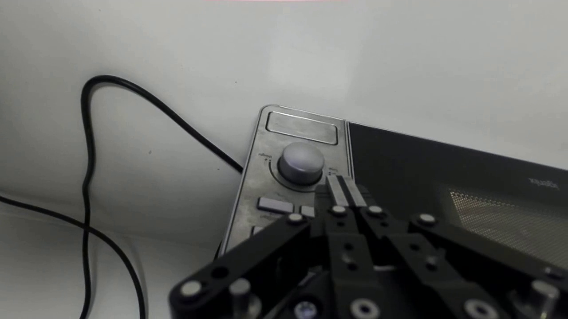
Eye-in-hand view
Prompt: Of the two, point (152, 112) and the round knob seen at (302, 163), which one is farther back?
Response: point (152, 112)

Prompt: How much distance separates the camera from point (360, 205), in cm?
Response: 13.5

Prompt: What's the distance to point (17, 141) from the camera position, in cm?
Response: 36.2

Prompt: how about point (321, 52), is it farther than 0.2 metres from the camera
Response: yes

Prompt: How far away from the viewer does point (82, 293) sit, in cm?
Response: 41.5

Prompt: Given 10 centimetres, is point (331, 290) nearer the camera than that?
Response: yes

